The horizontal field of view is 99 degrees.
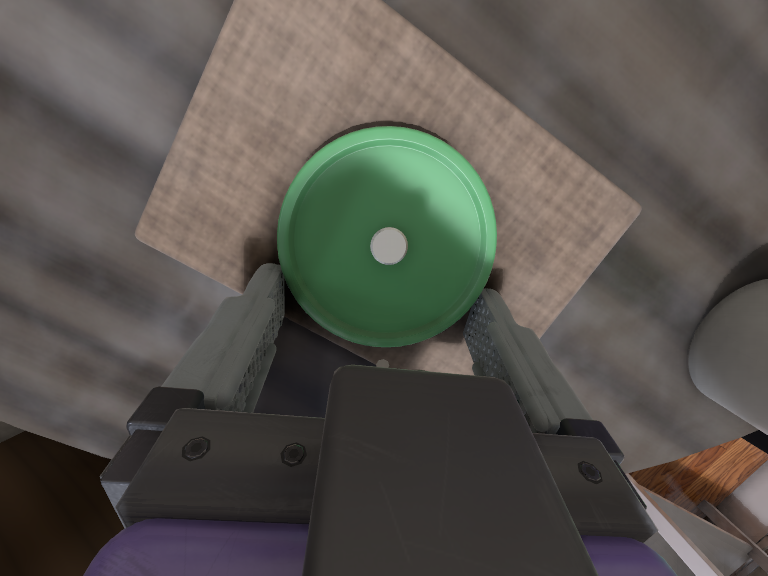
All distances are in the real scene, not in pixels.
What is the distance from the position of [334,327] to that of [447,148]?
0.089 metres

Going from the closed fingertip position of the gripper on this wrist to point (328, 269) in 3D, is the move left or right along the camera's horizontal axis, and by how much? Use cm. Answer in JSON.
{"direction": "left", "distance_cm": 2.2}

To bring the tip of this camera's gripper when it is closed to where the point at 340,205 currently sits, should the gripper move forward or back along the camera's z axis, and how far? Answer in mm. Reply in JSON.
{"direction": "back", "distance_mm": 22}

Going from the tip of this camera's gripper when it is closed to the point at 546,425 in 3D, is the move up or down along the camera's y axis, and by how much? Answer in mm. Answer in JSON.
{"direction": "down", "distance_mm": 32}

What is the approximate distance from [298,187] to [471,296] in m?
0.087

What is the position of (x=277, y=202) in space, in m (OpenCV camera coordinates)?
(-0.048, -0.038, 0.147)

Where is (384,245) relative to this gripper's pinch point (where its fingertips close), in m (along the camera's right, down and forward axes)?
(0.002, -0.024, -0.019)

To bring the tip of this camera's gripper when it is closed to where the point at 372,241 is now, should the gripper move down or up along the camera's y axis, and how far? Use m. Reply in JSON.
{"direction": "up", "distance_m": 0.026}

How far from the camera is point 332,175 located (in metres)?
0.133

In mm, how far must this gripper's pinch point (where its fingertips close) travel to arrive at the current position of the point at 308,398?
78

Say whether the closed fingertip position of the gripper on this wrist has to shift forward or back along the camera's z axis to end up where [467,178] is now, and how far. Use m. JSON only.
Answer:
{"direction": "back", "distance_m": 0.024}

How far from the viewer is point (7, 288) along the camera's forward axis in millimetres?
163

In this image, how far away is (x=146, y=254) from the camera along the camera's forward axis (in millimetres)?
162

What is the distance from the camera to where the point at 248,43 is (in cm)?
13.0

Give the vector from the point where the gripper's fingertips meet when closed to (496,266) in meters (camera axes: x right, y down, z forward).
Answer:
(0.058, -0.017, 0.004)

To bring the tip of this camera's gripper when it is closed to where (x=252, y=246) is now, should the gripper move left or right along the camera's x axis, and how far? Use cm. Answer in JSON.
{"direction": "left", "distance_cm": 5.9}

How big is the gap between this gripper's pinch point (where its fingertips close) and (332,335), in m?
0.031

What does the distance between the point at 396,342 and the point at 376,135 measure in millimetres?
88

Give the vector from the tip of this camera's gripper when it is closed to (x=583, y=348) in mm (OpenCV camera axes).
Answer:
(119, 29, 34)

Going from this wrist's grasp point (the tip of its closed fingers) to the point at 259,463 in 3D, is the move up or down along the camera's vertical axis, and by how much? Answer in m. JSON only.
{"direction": "down", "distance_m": 0.026}
